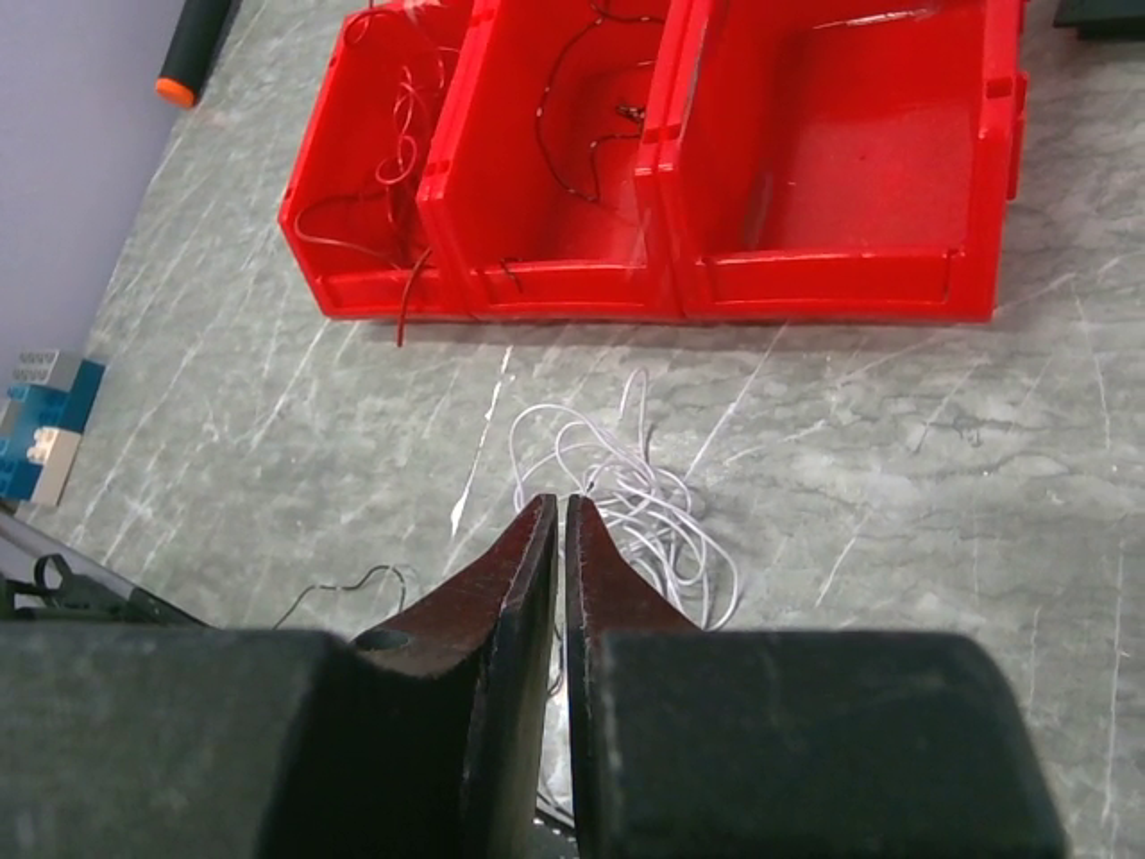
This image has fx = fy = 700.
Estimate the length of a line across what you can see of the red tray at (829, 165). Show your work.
True span ≈ 13.1 cm
Opposite edges: (639, 160), (1017, 160)
Span in the image = 1017 - 639 = 378 px
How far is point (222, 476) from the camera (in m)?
0.491
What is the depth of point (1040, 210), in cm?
27.7
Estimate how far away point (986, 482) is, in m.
0.260
